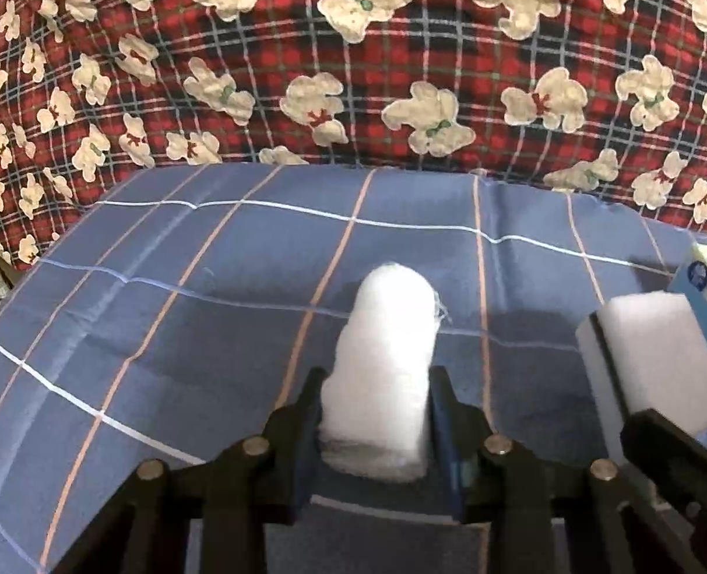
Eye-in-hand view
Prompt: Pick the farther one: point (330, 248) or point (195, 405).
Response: point (330, 248)

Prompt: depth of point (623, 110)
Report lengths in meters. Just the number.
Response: 0.207

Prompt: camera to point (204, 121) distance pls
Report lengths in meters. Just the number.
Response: 0.308

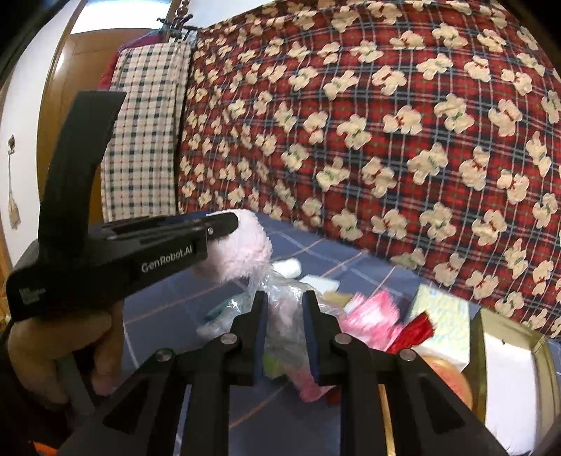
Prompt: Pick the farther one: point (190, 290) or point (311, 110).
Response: point (311, 110)

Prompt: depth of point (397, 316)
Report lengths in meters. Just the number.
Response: 0.149

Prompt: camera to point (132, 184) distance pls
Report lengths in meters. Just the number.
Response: 0.776

